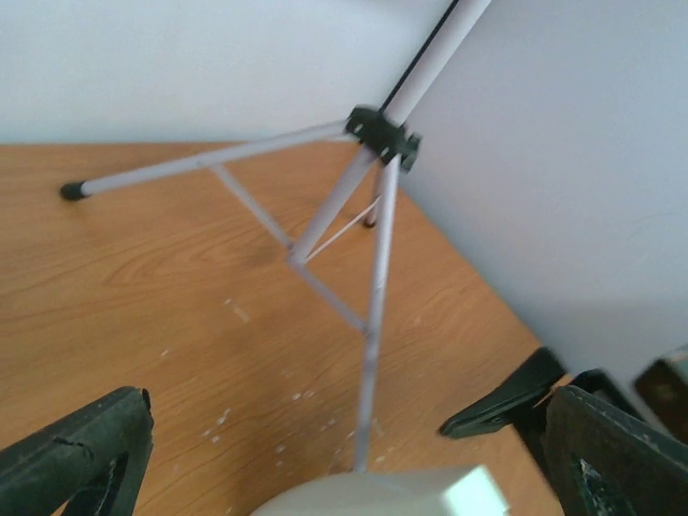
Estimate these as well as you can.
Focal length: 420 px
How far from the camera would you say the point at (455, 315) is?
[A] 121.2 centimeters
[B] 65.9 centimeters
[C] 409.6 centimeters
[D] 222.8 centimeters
B
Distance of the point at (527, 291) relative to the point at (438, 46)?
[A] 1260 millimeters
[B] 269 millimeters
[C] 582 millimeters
C
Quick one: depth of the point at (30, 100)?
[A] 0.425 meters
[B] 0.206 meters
A
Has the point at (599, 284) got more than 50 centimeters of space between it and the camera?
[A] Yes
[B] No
A
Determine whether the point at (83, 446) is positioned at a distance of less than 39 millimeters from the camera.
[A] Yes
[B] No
B
